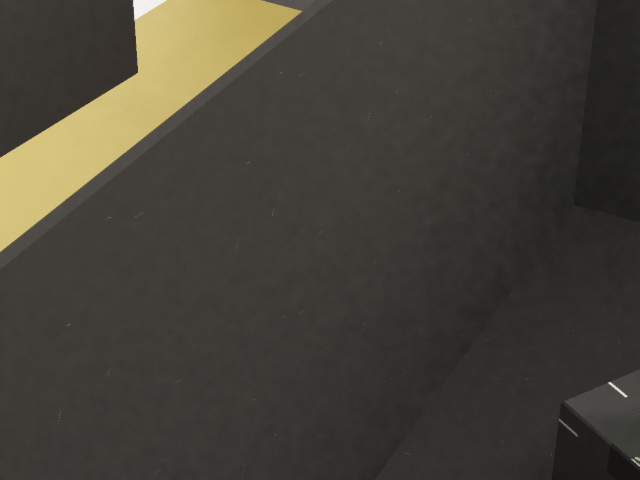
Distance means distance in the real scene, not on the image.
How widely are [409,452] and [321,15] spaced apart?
225mm

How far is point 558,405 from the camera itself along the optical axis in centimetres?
62.0

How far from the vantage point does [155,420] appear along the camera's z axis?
40.3 cm

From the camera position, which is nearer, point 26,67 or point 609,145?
point 26,67

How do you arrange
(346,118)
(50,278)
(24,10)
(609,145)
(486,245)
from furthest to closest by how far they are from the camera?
(609,145)
(486,245)
(24,10)
(346,118)
(50,278)

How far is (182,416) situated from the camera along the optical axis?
41.7 cm

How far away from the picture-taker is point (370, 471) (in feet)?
1.888

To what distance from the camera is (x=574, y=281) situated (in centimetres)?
69.4

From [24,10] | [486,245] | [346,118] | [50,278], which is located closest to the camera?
[50,278]

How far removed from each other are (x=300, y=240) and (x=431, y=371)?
170 millimetres

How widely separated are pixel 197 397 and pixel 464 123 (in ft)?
0.625

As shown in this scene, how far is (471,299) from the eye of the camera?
63.5 cm

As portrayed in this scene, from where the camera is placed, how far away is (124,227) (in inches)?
14.22

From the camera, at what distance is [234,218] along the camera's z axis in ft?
1.356

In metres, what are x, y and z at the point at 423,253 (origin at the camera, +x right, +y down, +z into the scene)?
(0.039, 0.005, 0.564)

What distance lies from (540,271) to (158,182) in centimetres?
36.1

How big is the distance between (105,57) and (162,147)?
0.887ft

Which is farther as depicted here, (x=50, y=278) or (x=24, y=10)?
(x=24, y=10)

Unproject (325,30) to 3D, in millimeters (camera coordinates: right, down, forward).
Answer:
(2, -60, 434)

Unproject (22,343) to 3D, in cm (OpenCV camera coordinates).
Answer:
(-6.6, 2.3, 33.5)

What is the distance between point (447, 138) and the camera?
0.554 meters

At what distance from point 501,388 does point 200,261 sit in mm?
258
